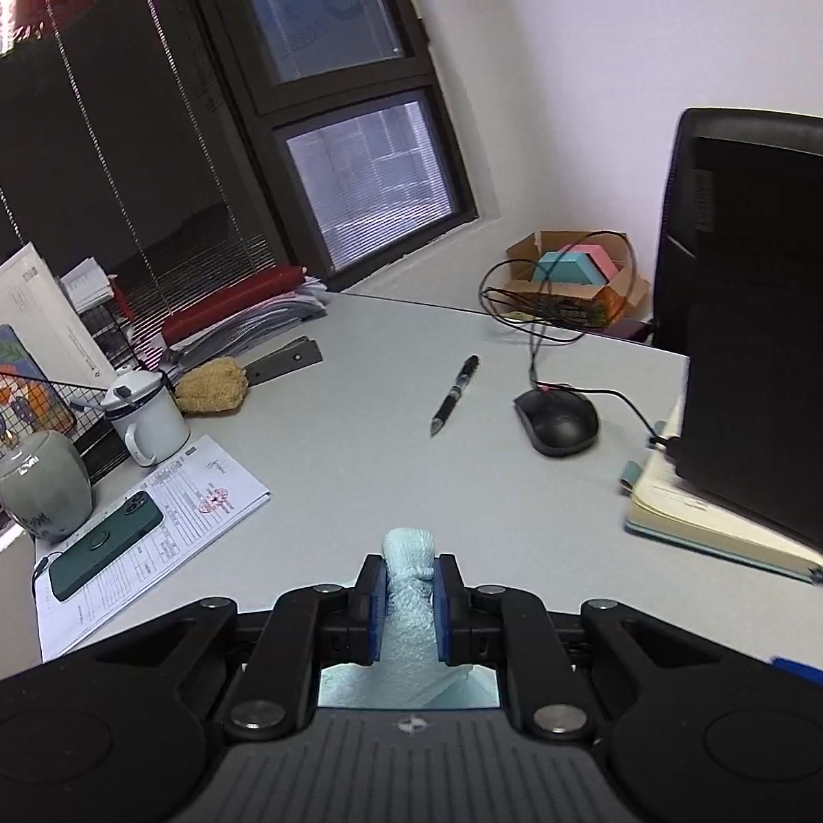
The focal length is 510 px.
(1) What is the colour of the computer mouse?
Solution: Black
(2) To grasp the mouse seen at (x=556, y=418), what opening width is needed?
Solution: approx. 0.06 metres
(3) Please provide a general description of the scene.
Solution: The photograph shows a desk beside a window, with a gripper holding a soft cloth in the foreground. A pen, a computer mouse, a phone on printed papers and a lidded mug rest on the desk. A black chair and an open cardboard box are visible on the far side.
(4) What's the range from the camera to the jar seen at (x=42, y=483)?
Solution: approx. 0.50 metres
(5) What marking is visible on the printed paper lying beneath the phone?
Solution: A red stamp
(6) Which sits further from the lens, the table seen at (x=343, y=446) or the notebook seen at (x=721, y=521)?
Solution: the table
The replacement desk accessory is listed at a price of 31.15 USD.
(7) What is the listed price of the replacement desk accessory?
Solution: 31.15 USD
